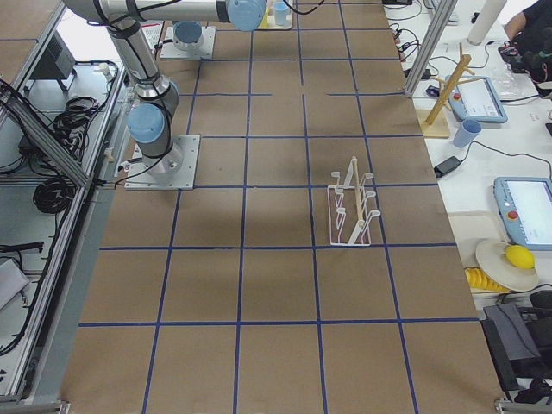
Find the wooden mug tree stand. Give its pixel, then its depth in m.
(434, 122), 1.407 m
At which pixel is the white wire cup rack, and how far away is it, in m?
(350, 216), 1.115 m
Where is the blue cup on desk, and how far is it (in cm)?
(469, 128), 130.8 cm
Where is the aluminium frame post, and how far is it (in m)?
(442, 17), 1.100 m
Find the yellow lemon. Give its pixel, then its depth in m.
(519, 255), 1.042 m
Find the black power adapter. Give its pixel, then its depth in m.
(453, 162), 1.304 m
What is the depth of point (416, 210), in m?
1.124
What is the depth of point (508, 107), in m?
1.474
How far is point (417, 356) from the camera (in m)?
0.894
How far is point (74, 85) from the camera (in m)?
2.420
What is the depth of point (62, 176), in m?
1.925
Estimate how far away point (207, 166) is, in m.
1.228
